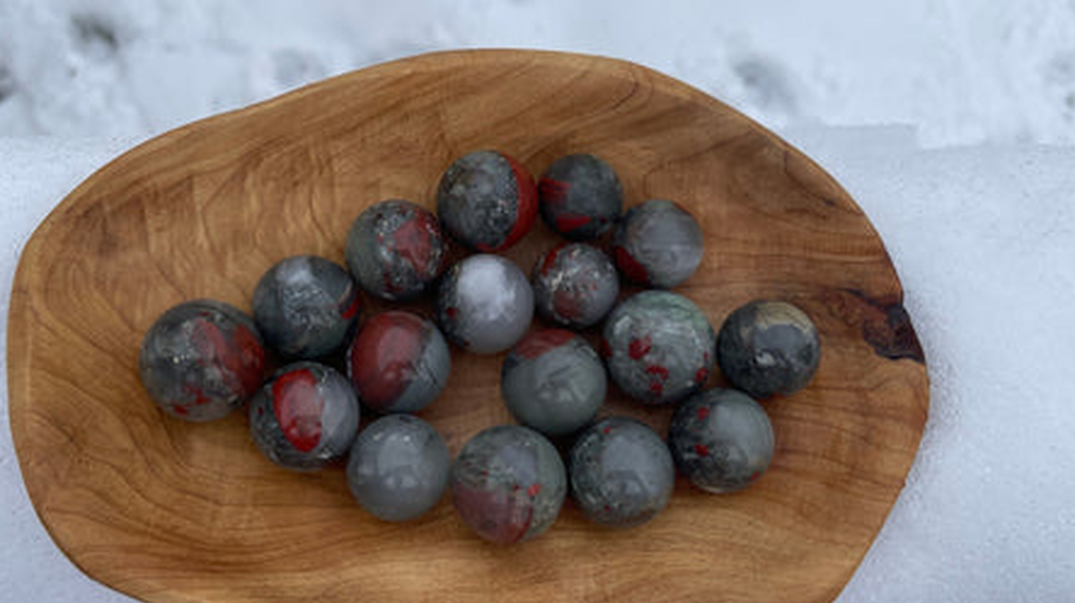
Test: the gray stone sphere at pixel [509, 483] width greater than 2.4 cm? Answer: Yes
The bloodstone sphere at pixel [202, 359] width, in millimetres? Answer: 40 mm
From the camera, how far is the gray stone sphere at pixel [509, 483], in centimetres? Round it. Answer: 56 cm
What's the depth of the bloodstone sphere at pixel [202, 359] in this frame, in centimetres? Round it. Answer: 57 cm
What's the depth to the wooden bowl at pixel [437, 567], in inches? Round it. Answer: 23 in
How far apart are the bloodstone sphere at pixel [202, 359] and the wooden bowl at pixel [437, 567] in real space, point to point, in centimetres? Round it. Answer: 10 cm
